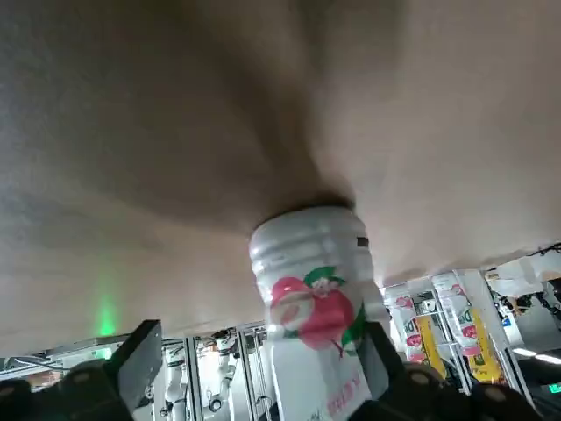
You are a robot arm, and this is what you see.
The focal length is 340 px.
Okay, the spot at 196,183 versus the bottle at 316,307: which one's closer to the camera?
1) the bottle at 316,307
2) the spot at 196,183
2
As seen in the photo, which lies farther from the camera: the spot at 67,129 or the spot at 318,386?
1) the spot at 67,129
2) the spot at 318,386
2
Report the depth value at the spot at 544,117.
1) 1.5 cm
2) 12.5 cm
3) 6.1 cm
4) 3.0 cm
2
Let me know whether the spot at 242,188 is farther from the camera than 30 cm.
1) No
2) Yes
1
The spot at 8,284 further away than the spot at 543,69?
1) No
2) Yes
2
